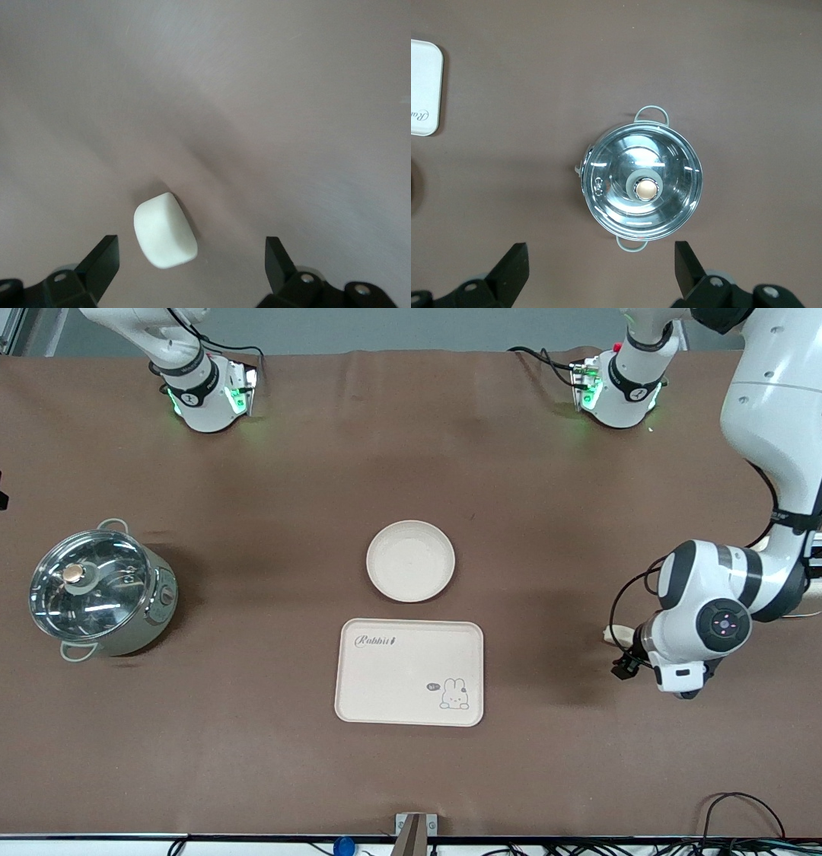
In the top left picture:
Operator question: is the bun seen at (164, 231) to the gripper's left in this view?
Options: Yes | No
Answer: Yes
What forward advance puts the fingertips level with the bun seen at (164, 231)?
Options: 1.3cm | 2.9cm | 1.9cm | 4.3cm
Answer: 4.3cm
